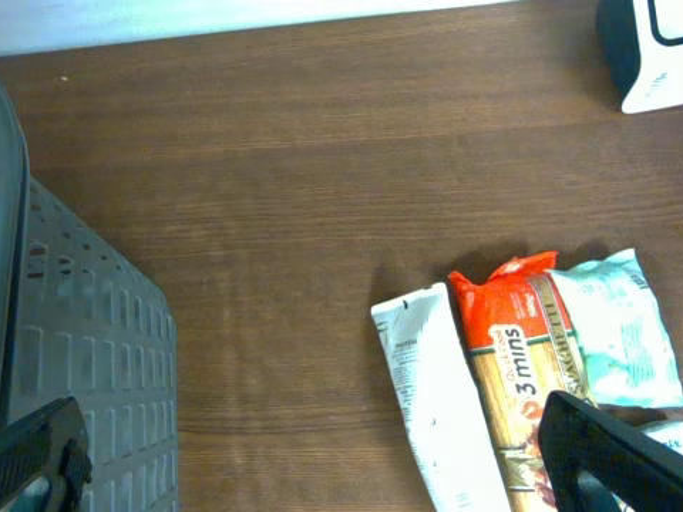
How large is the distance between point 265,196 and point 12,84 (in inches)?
13.08

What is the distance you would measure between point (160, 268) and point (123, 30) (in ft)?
0.908

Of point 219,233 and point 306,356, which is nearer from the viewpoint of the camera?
point 306,356

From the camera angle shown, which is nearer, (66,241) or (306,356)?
(66,241)

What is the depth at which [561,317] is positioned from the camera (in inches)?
14.50

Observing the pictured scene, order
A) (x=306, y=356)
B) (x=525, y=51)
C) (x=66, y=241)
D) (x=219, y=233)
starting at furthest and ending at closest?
1. (x=525, y=51)
2. (x=219, y=233)
3. (x=306, y=356)
4. (x=66, y=241)

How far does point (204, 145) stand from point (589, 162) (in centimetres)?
37.4

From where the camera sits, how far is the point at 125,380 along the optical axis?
284 millimetres

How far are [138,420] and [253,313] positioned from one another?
0.143 meters

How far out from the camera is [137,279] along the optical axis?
1.081ft

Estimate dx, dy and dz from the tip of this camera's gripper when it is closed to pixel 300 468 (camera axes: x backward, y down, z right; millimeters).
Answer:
(-289, 144, -28)

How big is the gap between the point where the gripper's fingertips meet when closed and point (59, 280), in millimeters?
176

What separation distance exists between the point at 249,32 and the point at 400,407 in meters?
0.417

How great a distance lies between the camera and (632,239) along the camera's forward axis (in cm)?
42.1

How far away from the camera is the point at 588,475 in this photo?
79 mm

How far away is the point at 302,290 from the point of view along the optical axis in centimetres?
42.3

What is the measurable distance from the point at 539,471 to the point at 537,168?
263mm

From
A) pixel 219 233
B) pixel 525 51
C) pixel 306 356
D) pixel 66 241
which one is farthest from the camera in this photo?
pixel 525 51

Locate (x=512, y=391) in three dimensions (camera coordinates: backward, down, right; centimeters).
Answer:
(-36.0, 10.4, 13.1)

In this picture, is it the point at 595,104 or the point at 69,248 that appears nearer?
the point at 69,248

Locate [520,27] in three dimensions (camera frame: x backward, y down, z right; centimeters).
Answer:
(-48.4, -23.6, 18.3)

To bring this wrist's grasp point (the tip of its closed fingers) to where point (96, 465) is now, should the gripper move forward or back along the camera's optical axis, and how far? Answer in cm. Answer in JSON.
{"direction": "forward", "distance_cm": 13.4}

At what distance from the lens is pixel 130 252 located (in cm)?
44.1

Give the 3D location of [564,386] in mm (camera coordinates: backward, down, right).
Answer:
(-358, 99, 168)

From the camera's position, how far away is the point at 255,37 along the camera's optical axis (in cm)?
49.8

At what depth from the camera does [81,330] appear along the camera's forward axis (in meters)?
0.230

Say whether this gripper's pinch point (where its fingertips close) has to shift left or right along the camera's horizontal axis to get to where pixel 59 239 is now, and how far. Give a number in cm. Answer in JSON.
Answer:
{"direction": "left", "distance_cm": 13.2}
